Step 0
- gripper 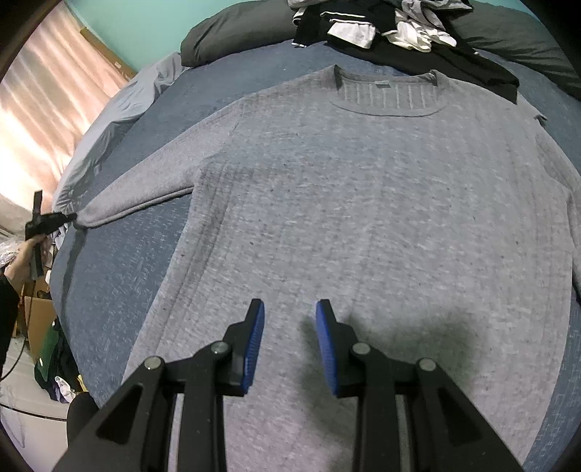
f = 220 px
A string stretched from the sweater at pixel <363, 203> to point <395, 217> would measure 3 centimetres.
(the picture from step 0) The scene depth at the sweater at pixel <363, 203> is 19 centimetres.
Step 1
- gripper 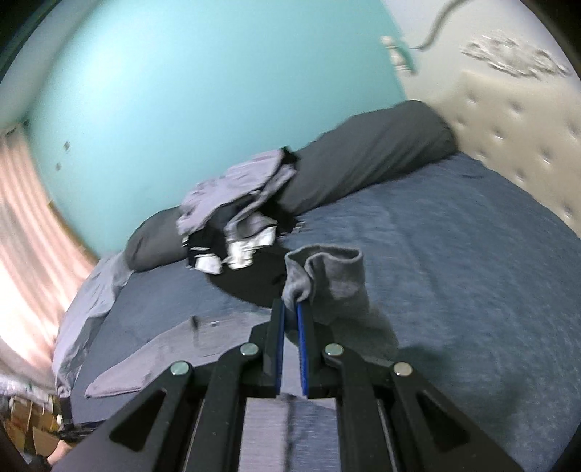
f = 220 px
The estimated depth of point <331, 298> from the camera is 14 centimetres.
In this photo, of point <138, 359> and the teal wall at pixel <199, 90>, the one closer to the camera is point <138, 359>.
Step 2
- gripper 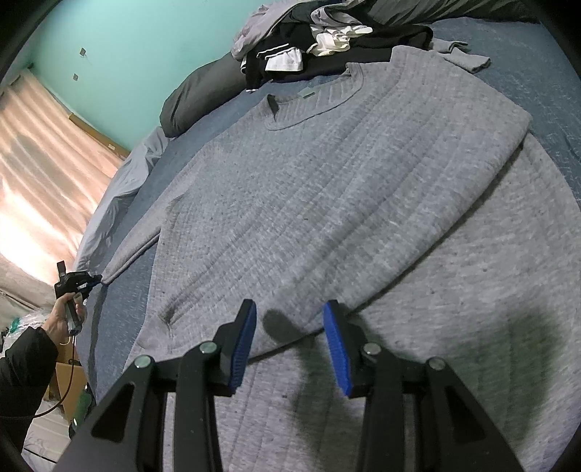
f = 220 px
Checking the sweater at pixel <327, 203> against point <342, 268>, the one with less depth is point <342, 268>.
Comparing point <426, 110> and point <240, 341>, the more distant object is point <426, 110>.
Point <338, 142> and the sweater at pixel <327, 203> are 7 centimetres apart.
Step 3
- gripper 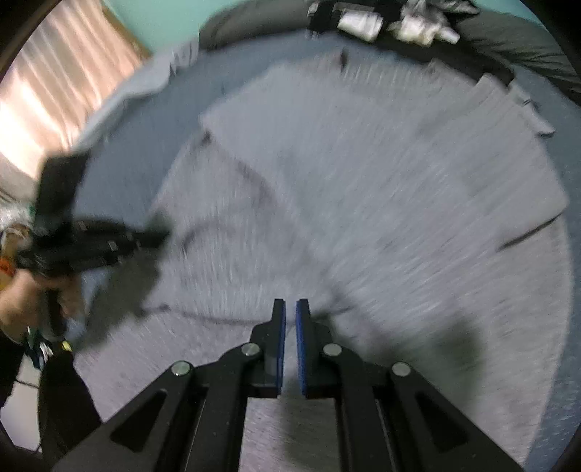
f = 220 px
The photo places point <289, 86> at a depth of 28 centimetres.
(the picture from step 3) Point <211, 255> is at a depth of 19 centimetres.
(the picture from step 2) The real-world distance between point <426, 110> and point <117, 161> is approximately 213 centimetres.
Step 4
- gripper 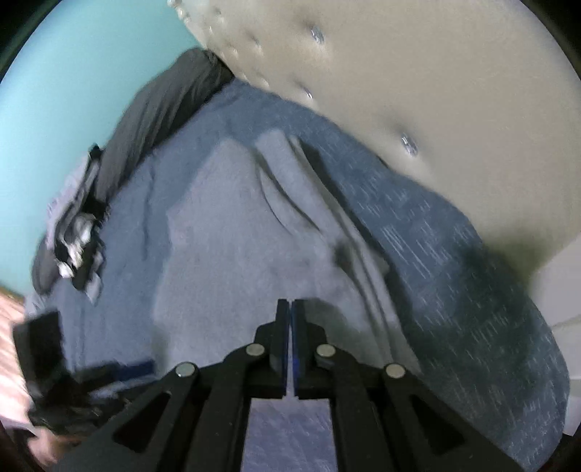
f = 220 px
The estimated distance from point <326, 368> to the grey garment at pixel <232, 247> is 16 centimetres.
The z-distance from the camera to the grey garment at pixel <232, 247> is 22 centimetres.
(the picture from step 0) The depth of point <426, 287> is 15 centimetres.
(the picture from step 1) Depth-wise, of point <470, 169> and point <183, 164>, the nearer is point <470, 169>.
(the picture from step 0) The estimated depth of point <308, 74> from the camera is 29 centimetres.
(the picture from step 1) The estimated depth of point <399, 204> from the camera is 63 centimetres.
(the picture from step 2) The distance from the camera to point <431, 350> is 9 centimetres.
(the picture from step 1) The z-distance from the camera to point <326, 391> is 7 centimetres.
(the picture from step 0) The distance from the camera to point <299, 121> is 27 centimetres.
